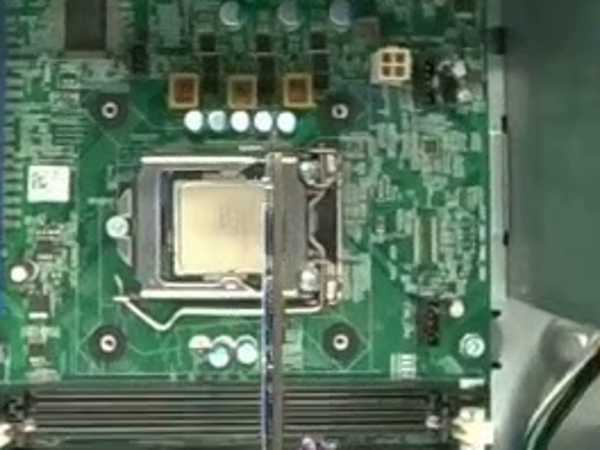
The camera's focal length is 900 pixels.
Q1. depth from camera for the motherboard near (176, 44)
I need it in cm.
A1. Approx. 28.9 cm

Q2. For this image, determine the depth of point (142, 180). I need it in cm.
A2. Approx. 28.6 cm

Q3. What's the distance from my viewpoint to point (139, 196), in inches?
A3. Approx. 11.3 in

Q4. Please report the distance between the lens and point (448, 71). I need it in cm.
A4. Approx. 29.9 cm

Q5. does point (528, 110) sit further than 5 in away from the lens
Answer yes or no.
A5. Yes

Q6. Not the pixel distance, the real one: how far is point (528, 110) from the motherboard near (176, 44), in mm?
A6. Approx. 115 mm

